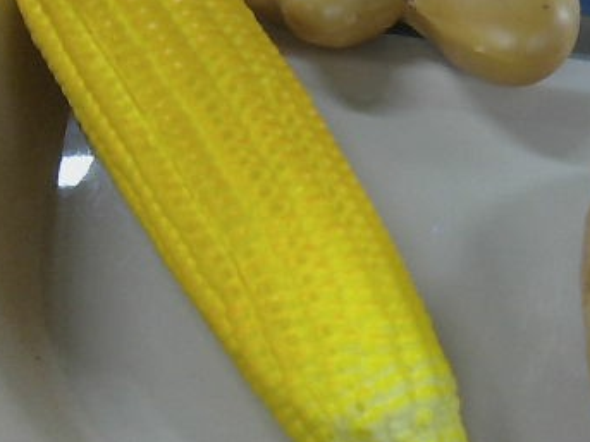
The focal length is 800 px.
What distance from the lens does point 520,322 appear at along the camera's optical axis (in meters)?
0.206

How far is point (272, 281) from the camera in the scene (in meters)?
0.170

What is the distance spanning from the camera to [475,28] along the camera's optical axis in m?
0.213

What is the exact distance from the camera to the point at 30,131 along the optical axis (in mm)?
222

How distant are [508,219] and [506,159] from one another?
1.9 centimetres

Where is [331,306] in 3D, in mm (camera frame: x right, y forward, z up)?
(8, 166, -18)

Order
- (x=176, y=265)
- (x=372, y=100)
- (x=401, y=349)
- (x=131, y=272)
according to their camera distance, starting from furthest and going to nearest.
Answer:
(x=372, y=100) → (x=131, y=272) → (x=176, y=265) → (x=401, y=349)

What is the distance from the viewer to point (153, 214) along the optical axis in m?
0.186

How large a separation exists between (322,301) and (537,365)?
7.0 centimetres

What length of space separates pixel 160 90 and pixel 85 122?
0.025 metres

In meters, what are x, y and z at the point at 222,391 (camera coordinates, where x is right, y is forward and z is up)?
(-0.017, 0.199, -0.042)

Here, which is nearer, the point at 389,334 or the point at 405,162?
the point at 389,334

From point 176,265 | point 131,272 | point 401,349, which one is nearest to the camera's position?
point 401,349

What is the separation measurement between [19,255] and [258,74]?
77mm

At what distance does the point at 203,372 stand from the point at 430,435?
6.5 centimetres

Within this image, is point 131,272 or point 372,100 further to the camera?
point 372,100

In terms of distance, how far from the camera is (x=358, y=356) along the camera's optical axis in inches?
6.40

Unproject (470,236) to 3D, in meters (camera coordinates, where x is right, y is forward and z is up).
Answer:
(0.048, 0.216, -0.004)

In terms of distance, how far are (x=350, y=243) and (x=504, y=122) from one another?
86 mm

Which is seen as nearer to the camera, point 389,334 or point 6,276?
point 389,334

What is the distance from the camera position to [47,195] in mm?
221

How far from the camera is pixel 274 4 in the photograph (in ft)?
0.736

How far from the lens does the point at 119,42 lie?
0.627ft
